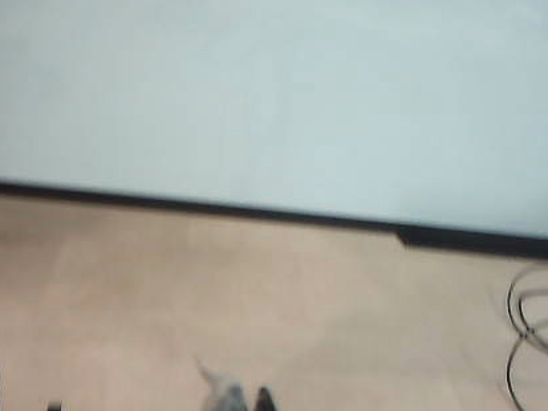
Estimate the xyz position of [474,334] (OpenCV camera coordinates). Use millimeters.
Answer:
(497, 321, 1497)

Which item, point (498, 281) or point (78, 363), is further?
point (498, 281)

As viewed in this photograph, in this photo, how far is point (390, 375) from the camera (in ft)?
4.435

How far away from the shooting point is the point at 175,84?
50.7cm

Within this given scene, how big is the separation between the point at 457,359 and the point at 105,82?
3.837ft

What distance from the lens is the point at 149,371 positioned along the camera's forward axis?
4.210ft

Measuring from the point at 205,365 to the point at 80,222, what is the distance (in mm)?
626

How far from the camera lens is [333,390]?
1296 mm

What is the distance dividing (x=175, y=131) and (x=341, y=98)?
0.486 ft

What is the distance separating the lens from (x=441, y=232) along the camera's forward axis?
58.4 cm

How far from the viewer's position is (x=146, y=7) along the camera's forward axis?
474 millimetres

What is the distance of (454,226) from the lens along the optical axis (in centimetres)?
58.7

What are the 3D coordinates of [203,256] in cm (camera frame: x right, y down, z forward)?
(-18.9, 13.7, 164.5)

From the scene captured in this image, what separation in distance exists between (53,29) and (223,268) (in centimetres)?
116.8

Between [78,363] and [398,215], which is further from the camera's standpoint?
[78,363]

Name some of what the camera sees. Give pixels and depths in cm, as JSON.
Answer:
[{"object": "whiteboard", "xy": [333, 23], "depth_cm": 48.1}]

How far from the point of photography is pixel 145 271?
1.559 meters

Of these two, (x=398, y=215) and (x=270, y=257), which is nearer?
(x=398, y=215)
